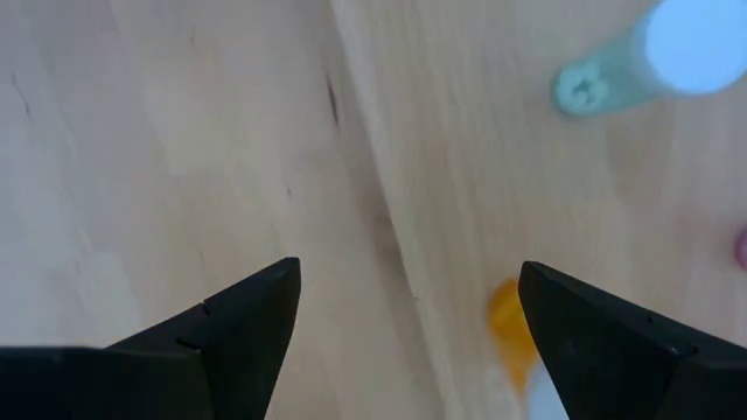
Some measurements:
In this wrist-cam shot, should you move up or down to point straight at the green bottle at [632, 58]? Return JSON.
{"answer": "up"}
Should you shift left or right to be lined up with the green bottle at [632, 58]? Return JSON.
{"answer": "right"}
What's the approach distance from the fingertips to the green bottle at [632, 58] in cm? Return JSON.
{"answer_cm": 0.8}
